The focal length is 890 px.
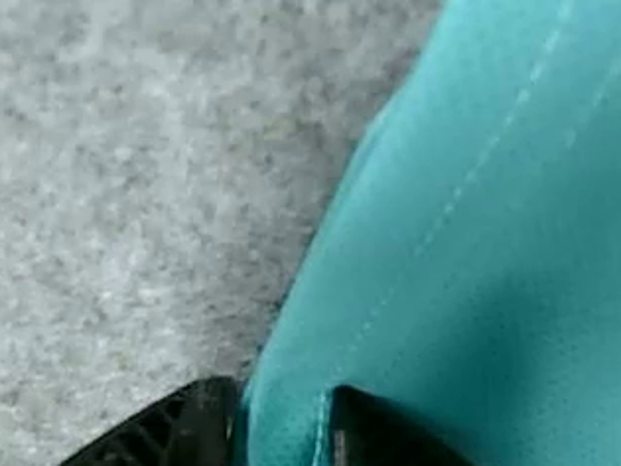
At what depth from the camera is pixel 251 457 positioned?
133 millimetres

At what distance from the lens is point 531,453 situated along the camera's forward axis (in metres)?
0.138

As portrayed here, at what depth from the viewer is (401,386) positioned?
5.20 inches

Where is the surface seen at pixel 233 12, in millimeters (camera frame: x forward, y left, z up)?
(101, 9, 25)

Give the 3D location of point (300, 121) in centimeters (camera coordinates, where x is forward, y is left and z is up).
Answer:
(10.9, 0.1, 1.3)

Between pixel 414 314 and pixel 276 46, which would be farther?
pixel 414 314

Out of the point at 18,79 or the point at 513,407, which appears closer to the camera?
the point at 18,79

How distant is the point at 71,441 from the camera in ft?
0.435

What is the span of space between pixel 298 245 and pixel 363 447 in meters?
0.027

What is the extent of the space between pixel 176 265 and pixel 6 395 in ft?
0.111

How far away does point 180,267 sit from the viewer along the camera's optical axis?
119mm

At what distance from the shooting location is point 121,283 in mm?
119

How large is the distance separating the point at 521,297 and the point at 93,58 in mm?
66

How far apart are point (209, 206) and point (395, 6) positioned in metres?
0.033

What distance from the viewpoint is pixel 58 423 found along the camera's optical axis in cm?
13.1

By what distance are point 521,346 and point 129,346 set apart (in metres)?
0.056

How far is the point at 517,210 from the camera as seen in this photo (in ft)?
0.392

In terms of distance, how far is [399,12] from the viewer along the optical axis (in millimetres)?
103

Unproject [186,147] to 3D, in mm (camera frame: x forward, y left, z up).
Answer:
(109, 15, 11)

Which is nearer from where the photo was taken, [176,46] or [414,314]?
[176,46]

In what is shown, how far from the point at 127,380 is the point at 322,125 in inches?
1.88
